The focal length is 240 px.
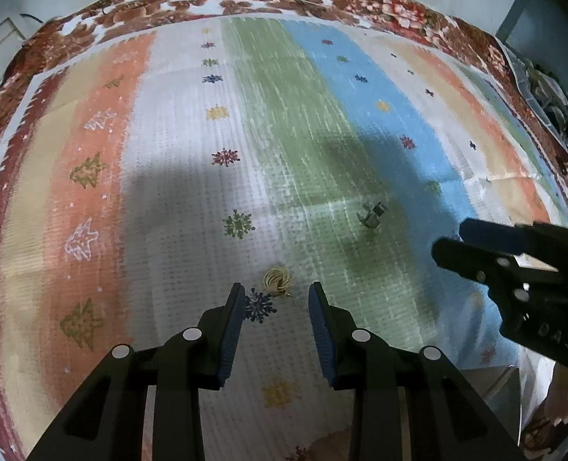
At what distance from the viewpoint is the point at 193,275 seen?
149mm

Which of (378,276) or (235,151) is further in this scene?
(235,151)

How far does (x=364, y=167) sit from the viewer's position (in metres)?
0.20

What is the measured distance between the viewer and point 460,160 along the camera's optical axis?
0.24 m

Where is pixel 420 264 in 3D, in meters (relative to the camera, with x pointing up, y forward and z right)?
(-0.027, 0.175, 0.112)

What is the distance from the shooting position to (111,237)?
0.487ft

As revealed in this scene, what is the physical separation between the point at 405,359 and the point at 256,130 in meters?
0.20

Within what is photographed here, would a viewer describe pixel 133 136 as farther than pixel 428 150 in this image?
No

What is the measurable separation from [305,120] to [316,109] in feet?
0.08

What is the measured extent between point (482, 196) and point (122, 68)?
1.686 feet

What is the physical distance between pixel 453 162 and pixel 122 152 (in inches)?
14.06

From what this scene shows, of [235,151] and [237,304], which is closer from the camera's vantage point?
[237,304]

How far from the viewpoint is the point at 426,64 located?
365mm

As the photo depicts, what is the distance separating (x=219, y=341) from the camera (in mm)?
76

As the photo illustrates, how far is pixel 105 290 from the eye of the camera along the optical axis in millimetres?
133

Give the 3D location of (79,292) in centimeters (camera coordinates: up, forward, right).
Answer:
(-4.6, 12.7, -15.1)

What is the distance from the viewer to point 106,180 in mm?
165
